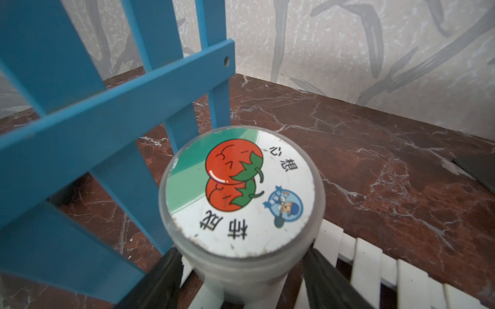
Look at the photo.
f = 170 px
The lid seen at (239, 189) — depth? (Unit: cm) Just the number.
8.2

Give your best guess for how wide the lid seen at (239, 189) is. (Unit: cm) Just the number.
7.1

